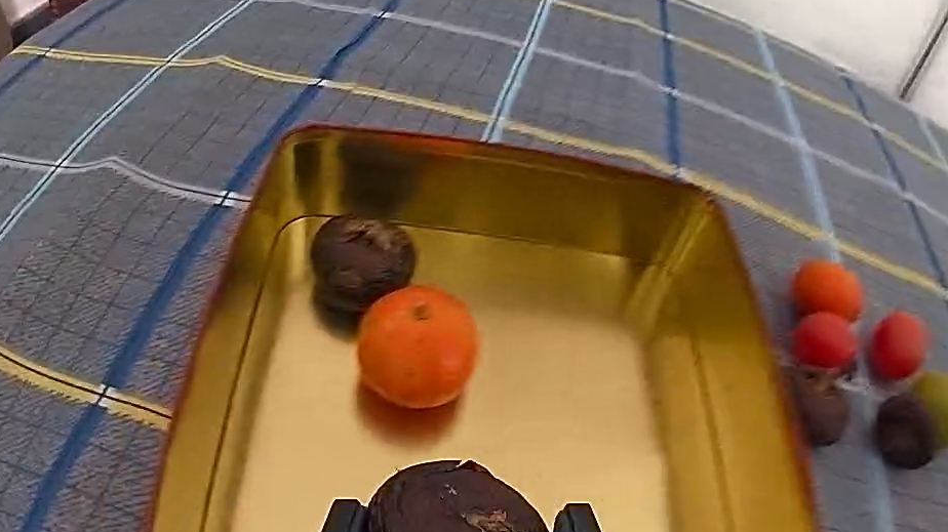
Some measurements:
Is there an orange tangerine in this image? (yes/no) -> Yes.
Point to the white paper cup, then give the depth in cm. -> Can't see any white paper cup.
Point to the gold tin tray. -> column 723, row 318
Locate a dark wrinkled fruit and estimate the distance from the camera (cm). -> column 361, row 261, 21.9 cm
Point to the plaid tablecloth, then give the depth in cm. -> column 46, row 236, 23.3 cm
